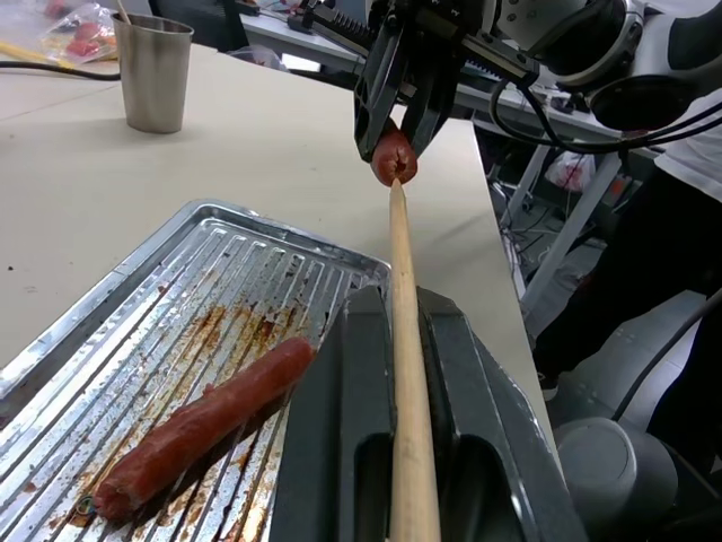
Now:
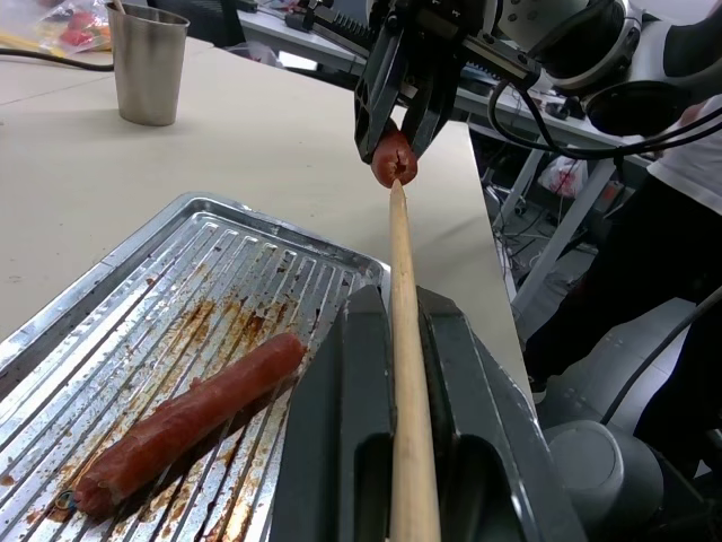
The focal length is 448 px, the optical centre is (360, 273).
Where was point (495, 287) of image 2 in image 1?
[503, 284]
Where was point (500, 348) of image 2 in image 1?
[509, 347]
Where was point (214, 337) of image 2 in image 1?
[226, 342]
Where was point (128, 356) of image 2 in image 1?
[141, 363]
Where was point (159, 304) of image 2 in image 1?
[171, 311]
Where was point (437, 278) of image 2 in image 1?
[444, 277]
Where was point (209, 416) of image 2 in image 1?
[222, 421]
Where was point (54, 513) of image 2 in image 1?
[75, 518]
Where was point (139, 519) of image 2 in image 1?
[157, 524]
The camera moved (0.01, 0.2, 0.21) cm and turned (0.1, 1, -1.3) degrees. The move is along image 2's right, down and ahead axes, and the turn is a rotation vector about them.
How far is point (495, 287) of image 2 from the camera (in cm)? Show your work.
In image 1: (503, 284)
Lens distortion: small
Without the rotation = (503, 284) rotated by (-0.1, -1, 1.3) degrees = (494, 288)
Shift in x = 494 - 495 = -1 px, too small to triangulate
Depth ≈ 32.6 cm
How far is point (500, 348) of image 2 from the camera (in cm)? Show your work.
In image 1: (509, 347)
Lens distortion: small
Without the rotation = (509, 347) rotated by (-0.1, -1, 1.3) degrees = (499, 351)
Shift in y = 351 - 348 = 3 px, too small to triangulate
Depth ≈ 26.5 cm
